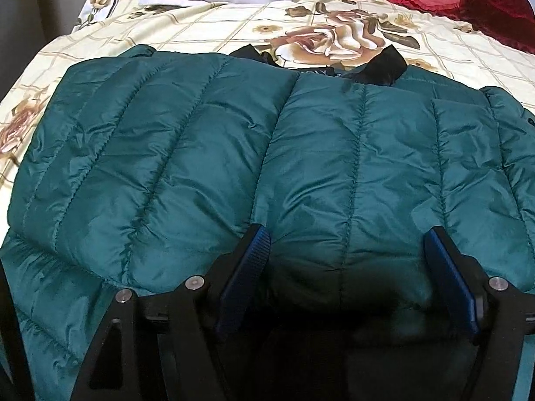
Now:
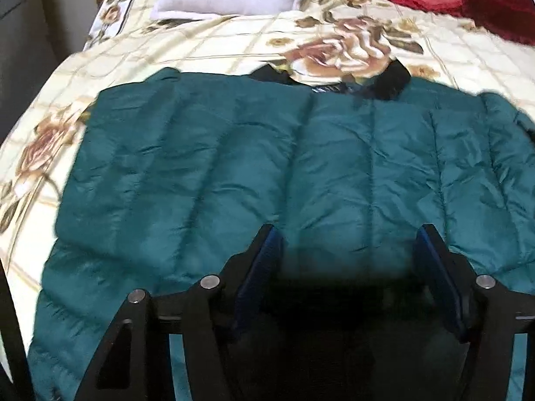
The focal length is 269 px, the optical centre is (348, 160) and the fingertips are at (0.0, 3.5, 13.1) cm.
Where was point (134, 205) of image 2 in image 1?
[79, 193]
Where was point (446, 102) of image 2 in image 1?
[446, 94]
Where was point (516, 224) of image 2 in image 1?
[532, 237]
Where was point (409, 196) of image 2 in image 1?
[402, 204]
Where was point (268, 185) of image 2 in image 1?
[231, 186]
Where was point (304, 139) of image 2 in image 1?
[280, 130]
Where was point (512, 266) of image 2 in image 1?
[527, 287]
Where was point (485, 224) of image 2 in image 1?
[494, 237]
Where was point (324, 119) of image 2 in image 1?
[306, 104]
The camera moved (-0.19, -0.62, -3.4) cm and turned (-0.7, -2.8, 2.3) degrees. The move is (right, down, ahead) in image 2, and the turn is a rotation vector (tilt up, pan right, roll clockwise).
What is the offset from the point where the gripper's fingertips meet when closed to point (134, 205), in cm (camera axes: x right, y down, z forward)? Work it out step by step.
Same point in image 1: (79, 193)
Lens distortion: too large to triangulate
Depth: about 12.4 cm
Right of the camera: about -13.1 cm
Down from the camera: about 2.8 cm
Offset = (right, down, depth) - fingertips = (-13.1, 2.8, 12.4) - (0.0, 3.5, 13.1) = (-13.1, -0.7, -0.7) cm
Would the fingertips close on that exact spot? no
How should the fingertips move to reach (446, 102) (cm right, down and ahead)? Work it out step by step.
Same point in image 1: (446, 94)
Lens distortion: small
With the camera's turn undone = (446, 94) rotated by (0.7, 2.8, -2.3) degrees = (459, 85)
Disparity in y = 85 - 102 = -17 px
Pixels from centre = 85 - 160 = -75 px
Depth = (focal length * move down - pixels from centre * move ahead) / disparity = (269 * (-0.62) - (-75) * (-3.4)) / (-17) = (-166.78 - 255) / (-17) = -421.78 / (-17) = 24.8 cm
Right of the camera: about 9.7 cm
Down from the camera: about -5.8 cm
Offset = (right, down, depth) - fingertips = (9.7, -5.8, 24.8) - (0.0, 3.5, 13.1) = (9.7, -9.3, 11.7) cm
Would the fingertips close on that exact spot? no
